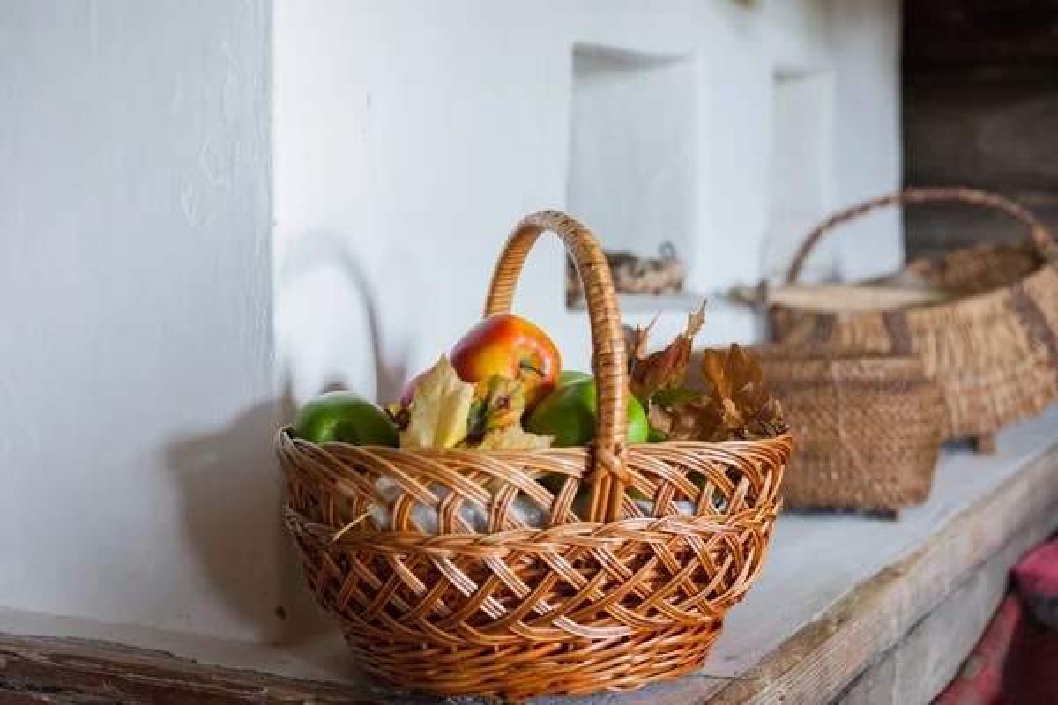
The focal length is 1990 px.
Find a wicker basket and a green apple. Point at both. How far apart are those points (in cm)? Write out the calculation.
Wicker basket: pixel (854, 425), depth ~ 195.8 cm
Green apple: pixel (581, 416), depth ~ 134.3 cm
Offset across the image ~ 28.6 cm
Depth offset = 195.8 - 134.3 = 61.5 cm
Total distance = sqrt(offset across the image**2 + depth offset**2) = sqrt(28.6**2 + 61.5**2) = 67.8 cm
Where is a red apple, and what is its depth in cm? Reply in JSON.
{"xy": [508, 355], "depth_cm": 138.3}
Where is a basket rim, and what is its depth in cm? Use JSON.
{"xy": [543, 452], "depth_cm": 126.6}
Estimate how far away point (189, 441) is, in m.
1.526
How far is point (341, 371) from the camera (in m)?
1.557
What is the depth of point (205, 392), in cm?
151.3
